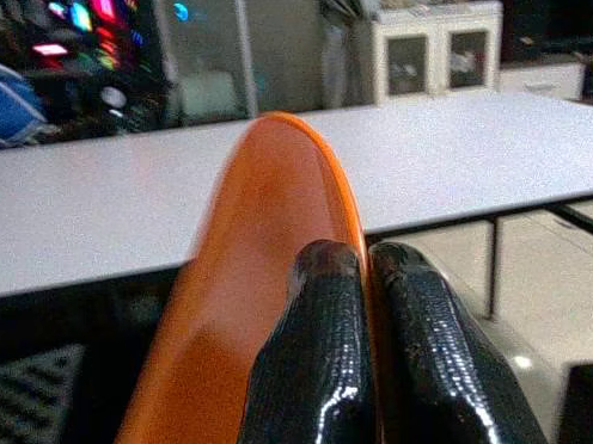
point (x=22, y=136) depth beyond point (x=458, y=350) (centimeters): 113.6
farther from viewpoint point (x=439, y=302) vs point (x=169, y=148): point (x=169, y=148)
point (x=439, y=302) to point (x=213, y=235) dist (centimeters): 14.2
greater camera distance (point (x=213, y=235), point (x=84, y=266)): point (x=84, y=266)
